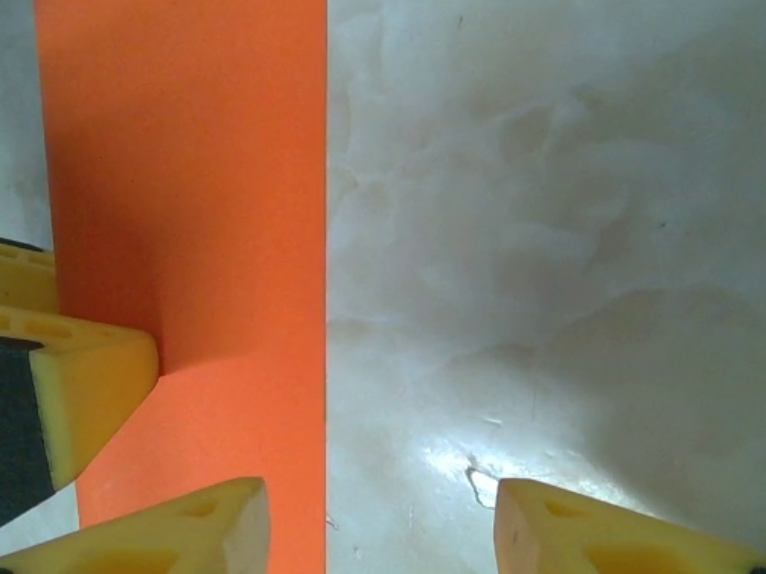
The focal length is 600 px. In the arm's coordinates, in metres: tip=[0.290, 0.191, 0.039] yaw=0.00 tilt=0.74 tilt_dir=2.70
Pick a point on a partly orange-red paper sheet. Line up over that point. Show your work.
Partly orange-red paper sheet: at (185, 92)
Going straight down, the gripper lands at: (479, 446)
Error right in the picture ≈ -0.081 m
Error up in the picture ≈ 0.073 m
Picture right, in the arm's axes = (cos(yaw), sin(yaw)) = (cos(0.00), sin(0.00)) = (1.000, 0.000)
Picture up, in the arm's axes = (-sin(yaw), cos(yaw)) = (0.000, 1.000)
Move = error right · picture right + error up · picture up = -0.081 · (1.000, 0.000) + 0.073 · (0.000, 1.000) = (-0.081, 0.073) m
New position = tip + move = (0.290, 0.191) + (-0.081, 0.073) = (0.209, 0.264) m
Length of the move = √((-0.081)² + 0.073²) = 0.109 m
Lined up to begin with (within 0.02 m)? 0.109 ≥ 0.02, so no
